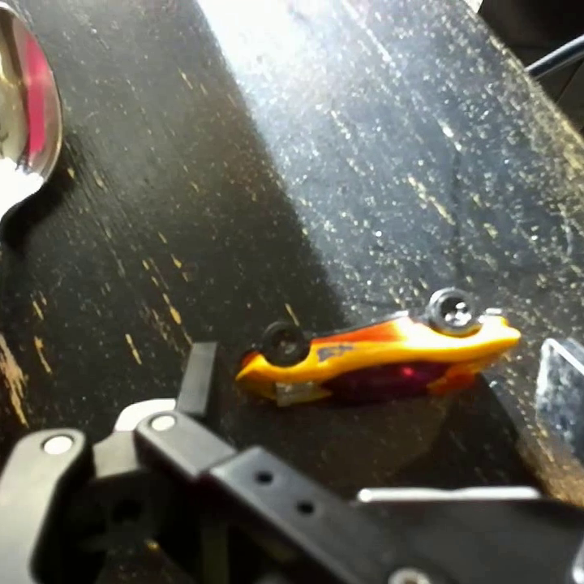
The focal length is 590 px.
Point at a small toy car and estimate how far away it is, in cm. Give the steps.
Position in the image: (406, 355)
Endpoints: (237, 382), (512, 327)
Apparent span = sqrt((512 - 237)^2 + (382 - 327)^2) = 280 px
Physical span: about 7.3 cm
Distance = focal length * physical span / apparent span = 590 * 7.3 / 280 = 15.4 cm
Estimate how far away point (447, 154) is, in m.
0.20
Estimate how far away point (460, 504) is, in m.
0.10
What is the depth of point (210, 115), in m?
0.21
